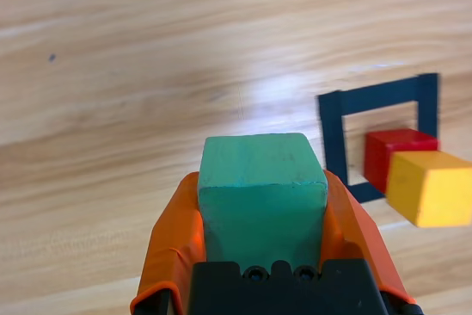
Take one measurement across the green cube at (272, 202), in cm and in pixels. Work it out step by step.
Physical span ≈ 4.3 cm
Opposite edges: (199, 205), (327, 200)
Apparent span = √((327 - 199)² + (205 - 200)²) = 128 px
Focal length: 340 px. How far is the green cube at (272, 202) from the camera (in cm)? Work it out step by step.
Distance = focal length × physical span / apparent span = 340 × 4.3 / 128 = 11.4 cm
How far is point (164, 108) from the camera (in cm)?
26.1
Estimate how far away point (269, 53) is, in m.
0.255
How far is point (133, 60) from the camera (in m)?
0.248
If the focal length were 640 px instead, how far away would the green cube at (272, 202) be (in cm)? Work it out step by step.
Distance = focal length × physical span / apparent span = 640 × 4.3 / 128 = 21.5 cm
